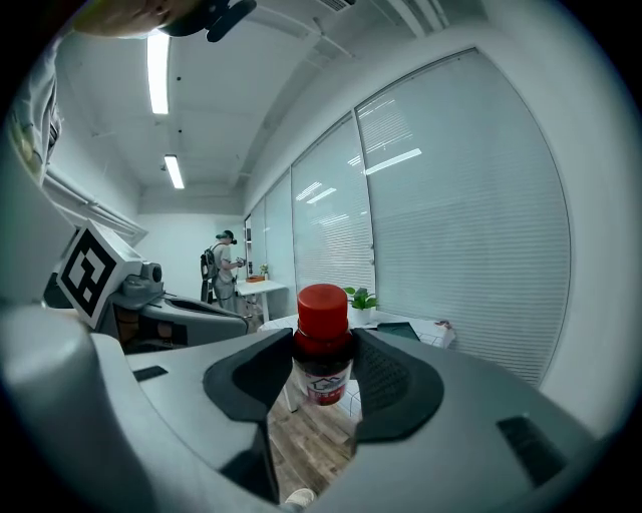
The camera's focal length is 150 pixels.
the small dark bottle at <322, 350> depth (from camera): 0.1 m.
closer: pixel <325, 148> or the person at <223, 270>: Pixel <325, 148>.
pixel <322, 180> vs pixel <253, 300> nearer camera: Pixel <322, 180>.
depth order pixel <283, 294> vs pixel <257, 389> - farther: Pixel <283, 294>.
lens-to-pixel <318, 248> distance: 1.5 m.
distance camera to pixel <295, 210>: 1.8 m.
